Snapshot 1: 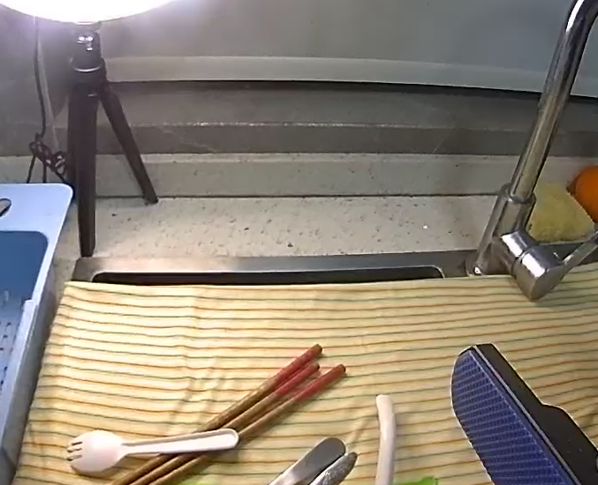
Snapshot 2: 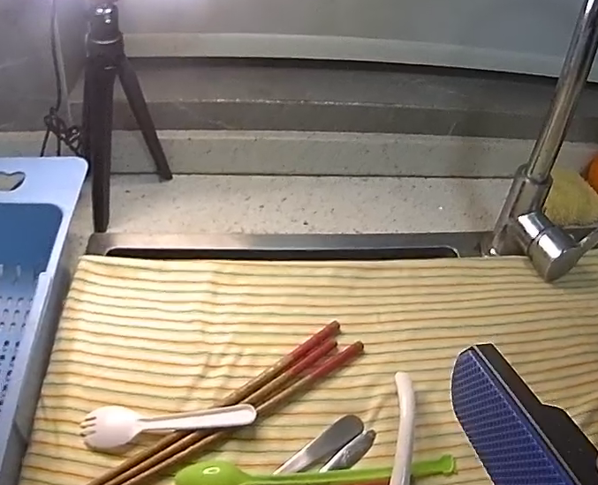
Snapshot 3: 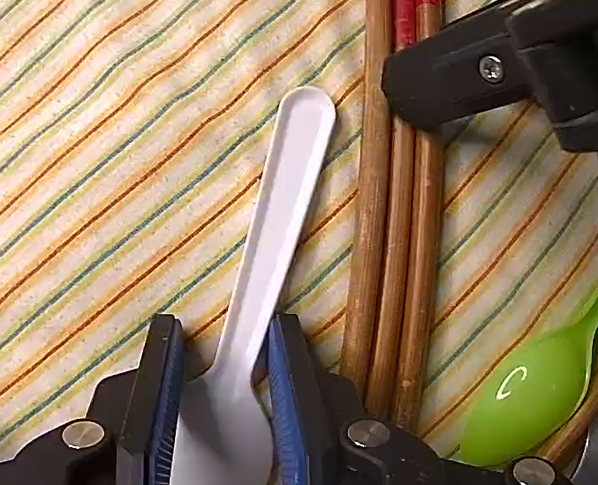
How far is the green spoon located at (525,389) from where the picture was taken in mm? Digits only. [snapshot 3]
119
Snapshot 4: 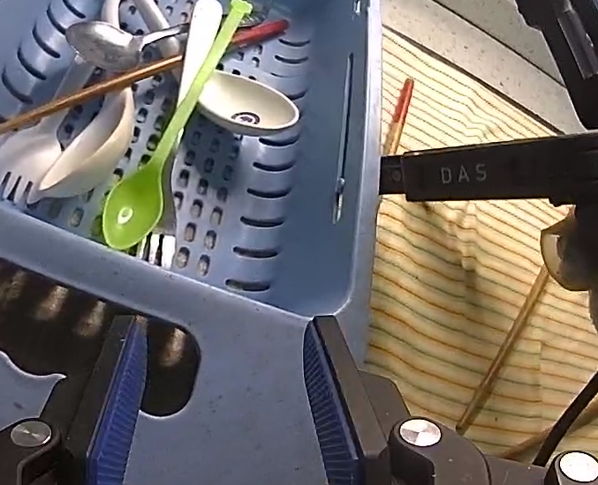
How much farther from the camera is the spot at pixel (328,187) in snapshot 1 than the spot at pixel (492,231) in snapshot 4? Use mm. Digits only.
276
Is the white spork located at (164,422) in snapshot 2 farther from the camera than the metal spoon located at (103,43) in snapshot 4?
Yes
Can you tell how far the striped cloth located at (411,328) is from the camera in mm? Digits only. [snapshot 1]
424
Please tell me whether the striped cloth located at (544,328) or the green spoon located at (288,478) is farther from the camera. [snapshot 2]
striped cloth
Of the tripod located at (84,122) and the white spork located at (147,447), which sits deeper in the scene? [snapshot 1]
tripod
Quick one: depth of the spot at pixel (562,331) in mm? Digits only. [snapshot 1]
428
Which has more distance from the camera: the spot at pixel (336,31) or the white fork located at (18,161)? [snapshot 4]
spot at pixel (336,31)
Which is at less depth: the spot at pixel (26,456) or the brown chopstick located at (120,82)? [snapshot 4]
spot at pixel (26,456)
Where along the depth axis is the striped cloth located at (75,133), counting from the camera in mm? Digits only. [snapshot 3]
127
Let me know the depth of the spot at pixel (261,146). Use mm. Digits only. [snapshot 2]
560
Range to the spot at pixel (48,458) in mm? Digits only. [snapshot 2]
296
